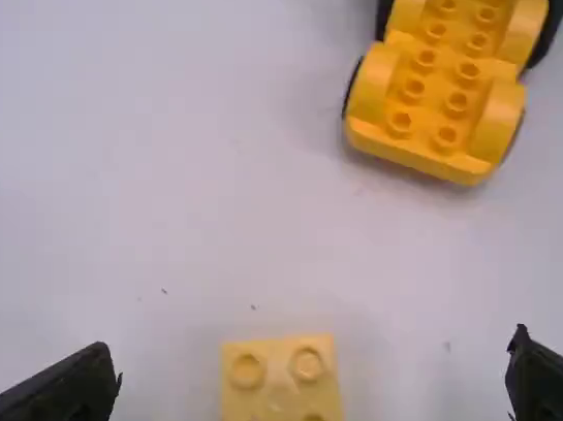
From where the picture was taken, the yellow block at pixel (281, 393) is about 10.5 centimetres away.
